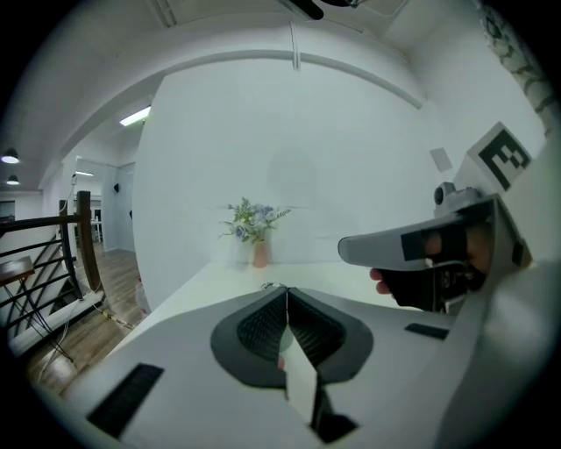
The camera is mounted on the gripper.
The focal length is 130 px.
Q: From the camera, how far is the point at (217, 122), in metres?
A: ~0.576 m
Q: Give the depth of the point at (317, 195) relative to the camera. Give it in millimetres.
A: ~638 mm
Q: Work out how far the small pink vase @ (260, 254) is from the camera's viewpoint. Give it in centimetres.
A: ~60.5 cm
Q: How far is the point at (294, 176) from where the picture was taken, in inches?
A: ~24.6 in
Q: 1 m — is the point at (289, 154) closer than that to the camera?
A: yes
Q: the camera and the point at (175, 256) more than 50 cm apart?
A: yes
